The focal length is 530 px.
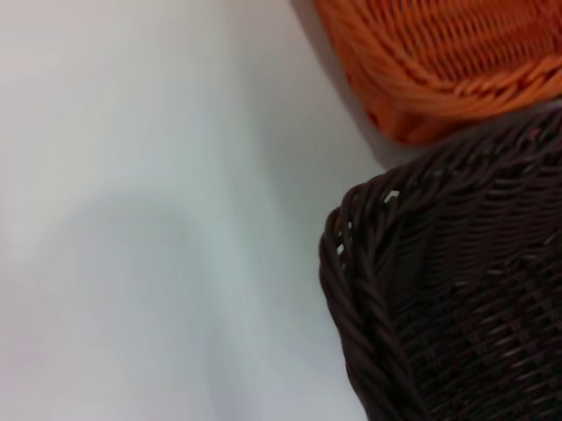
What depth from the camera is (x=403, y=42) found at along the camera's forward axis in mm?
302

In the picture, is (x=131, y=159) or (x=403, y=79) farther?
(x=131, y=159)

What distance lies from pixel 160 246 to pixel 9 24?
149 millimetres

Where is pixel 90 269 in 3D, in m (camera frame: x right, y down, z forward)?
(-0.094, 0.028, 0.255)

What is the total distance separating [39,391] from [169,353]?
0.186 ft

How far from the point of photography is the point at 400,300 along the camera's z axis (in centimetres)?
25.1

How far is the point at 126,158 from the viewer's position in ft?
0.899

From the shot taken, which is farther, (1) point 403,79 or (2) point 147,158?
(2) point 147,158

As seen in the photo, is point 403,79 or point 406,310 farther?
point 406,310

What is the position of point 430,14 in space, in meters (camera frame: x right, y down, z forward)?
(0.083, -0.114, 0.309)

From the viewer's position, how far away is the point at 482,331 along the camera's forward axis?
0.253 meters

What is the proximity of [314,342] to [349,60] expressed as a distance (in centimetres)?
14.4

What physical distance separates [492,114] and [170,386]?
7.05 inches

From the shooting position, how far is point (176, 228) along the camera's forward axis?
26.6cm

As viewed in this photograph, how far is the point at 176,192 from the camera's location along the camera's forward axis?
0.272 meters

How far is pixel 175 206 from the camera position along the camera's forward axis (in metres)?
0.270

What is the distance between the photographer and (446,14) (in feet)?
1.021

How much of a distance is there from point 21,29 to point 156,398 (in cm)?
20.7

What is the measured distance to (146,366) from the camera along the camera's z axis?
9.63 inches

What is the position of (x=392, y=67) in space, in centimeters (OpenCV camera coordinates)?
(4.0, -5.4, 20.1)

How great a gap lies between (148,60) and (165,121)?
0.125 feet
